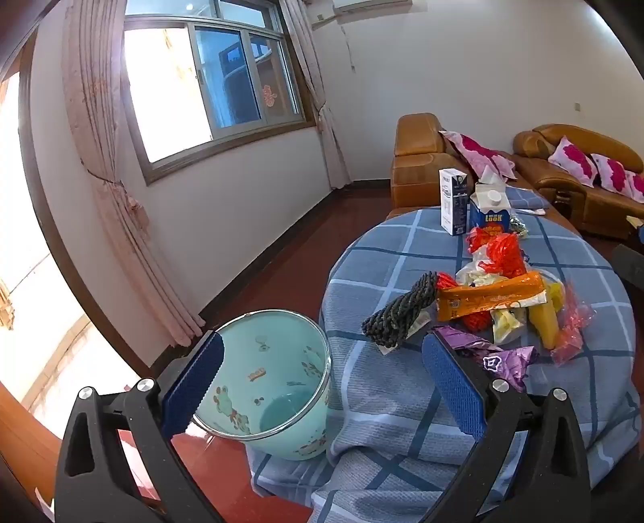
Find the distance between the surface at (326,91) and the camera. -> 220.5 cm.
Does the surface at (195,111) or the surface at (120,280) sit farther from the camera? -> The surface at (195,111).
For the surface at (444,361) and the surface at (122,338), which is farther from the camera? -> The surface at (122,338).
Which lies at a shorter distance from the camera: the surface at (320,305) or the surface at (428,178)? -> The surface at (428,178).
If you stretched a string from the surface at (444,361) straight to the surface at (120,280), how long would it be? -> 118.7 cm.
